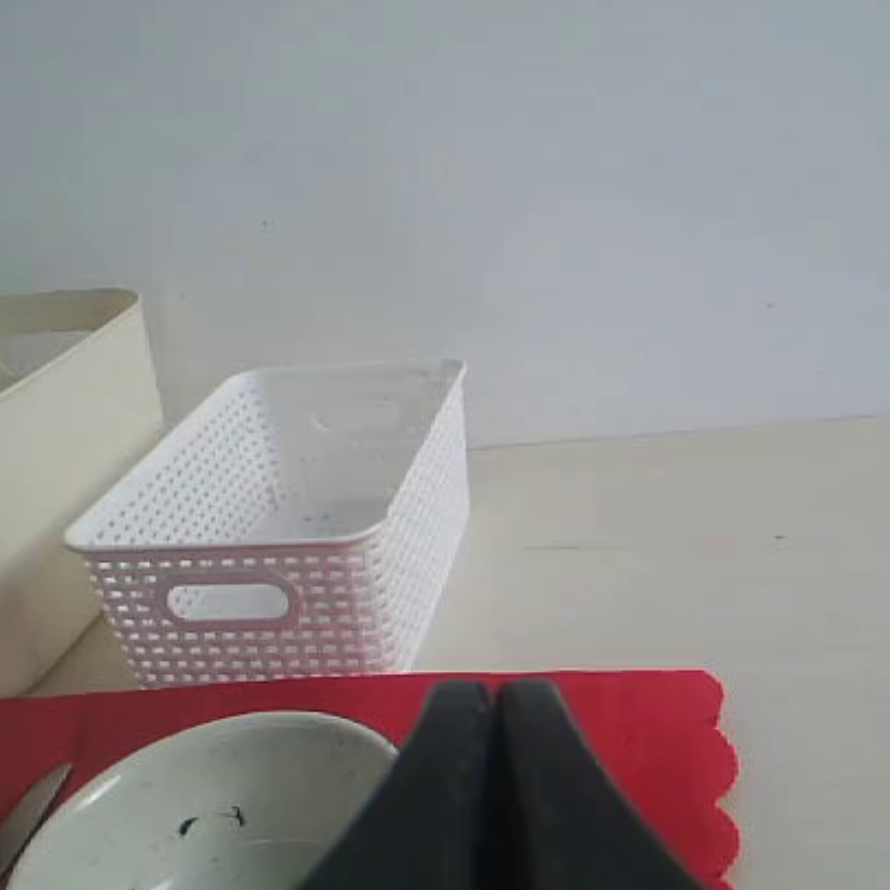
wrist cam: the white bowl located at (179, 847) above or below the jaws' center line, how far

7.7 in down

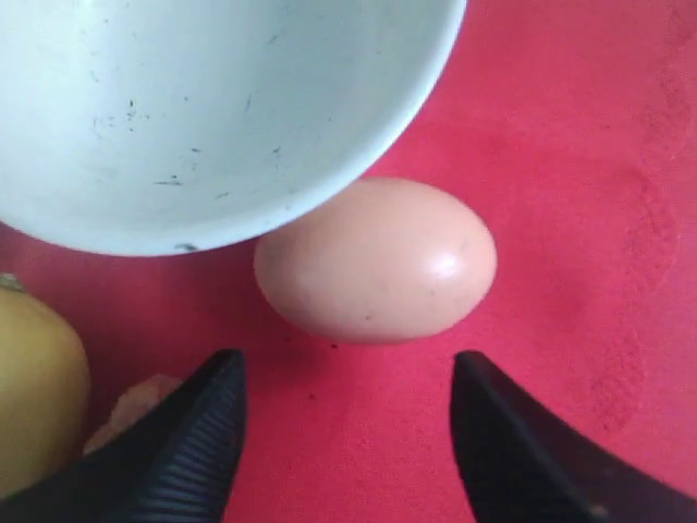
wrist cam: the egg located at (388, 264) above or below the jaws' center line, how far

1.1 in up

